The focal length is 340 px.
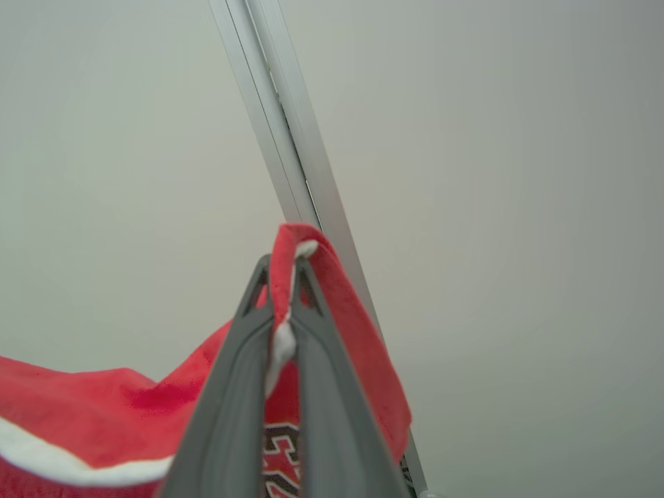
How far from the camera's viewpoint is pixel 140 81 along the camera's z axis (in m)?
0.400

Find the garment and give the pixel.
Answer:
[53, 414]

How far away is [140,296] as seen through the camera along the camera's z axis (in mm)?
484

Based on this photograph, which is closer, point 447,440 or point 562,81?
point 562,81

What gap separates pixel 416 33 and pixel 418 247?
0.731 ft

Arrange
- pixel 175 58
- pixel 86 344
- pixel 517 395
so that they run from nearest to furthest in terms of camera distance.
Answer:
1. pixel 175 58
2. pixel 517 395
3. pixel 86 344

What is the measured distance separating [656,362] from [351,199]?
0.381 m

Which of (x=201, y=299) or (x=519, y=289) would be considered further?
(x=201, y=299)

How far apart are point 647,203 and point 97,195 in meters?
0.654

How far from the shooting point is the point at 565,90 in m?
0.343

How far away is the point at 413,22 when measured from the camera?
0.345 metres

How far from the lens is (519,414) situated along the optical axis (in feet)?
1.468

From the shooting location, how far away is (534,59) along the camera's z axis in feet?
1.117

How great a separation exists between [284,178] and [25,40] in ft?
1.387

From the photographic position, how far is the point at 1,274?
1.704 feet

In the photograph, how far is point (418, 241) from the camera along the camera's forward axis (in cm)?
40.4

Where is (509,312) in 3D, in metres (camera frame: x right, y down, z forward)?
(0.200, 0.072, 0.413)

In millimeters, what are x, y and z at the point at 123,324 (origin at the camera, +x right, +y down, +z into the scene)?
(-332, 120, 504)
